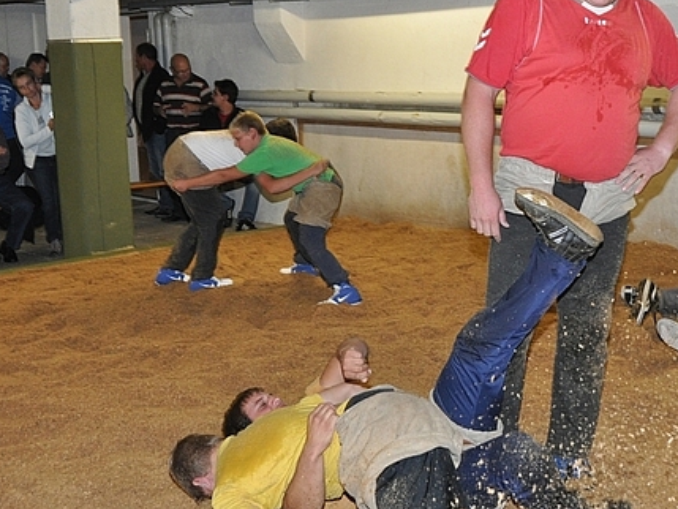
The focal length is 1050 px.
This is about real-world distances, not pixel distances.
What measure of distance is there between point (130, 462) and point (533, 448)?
1723 millimetres

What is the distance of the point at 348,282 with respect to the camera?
6.43 m

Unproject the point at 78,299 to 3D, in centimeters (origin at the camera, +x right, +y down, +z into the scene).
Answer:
(-166, 29, 677)

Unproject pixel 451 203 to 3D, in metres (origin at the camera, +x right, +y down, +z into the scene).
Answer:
(0.98, -0.45, 9.06)

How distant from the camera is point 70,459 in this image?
406cm

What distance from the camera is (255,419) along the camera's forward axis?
11.0ft

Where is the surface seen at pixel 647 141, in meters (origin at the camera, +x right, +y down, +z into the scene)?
(2.28, -0.84, 7.64)

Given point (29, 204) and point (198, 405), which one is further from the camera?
point (29, 204)

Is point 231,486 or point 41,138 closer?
point 231,486

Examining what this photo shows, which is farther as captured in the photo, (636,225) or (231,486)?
(636,225)

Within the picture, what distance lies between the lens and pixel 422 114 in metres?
8.80

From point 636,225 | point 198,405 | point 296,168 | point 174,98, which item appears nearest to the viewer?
point 198,405

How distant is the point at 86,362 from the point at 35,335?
699 mm

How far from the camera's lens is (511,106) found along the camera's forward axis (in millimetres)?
3019

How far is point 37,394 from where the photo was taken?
15.9 ft

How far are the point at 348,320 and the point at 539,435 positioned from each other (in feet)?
6.74

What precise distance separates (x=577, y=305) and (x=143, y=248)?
19.3 feet

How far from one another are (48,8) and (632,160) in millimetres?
6401

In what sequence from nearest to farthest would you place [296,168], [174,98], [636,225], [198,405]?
[198,405] < [296,168] < [636,225] < [174,98]

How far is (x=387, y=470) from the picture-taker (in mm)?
2774

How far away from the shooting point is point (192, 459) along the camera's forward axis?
3092 mm

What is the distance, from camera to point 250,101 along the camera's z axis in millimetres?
10638

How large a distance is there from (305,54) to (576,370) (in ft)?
24.4
